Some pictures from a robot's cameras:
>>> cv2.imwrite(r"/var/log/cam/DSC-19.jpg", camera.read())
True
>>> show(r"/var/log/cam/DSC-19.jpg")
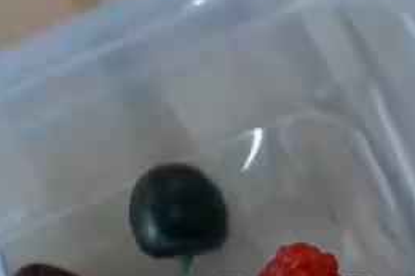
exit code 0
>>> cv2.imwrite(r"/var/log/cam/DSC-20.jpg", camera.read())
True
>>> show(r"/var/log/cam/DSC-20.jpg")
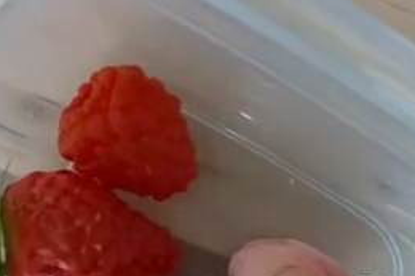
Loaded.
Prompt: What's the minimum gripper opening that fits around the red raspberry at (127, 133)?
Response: It measures about 2.8 cm.

